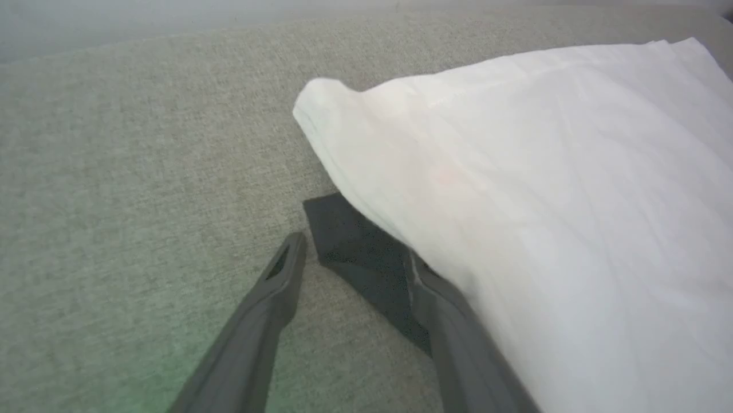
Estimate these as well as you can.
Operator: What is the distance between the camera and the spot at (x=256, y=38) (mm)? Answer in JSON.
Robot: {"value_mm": 142}
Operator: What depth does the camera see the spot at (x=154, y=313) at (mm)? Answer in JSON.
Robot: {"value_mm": 89}
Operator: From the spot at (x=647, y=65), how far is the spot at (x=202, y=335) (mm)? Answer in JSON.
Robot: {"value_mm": 341}
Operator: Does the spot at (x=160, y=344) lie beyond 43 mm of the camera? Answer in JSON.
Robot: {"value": true}
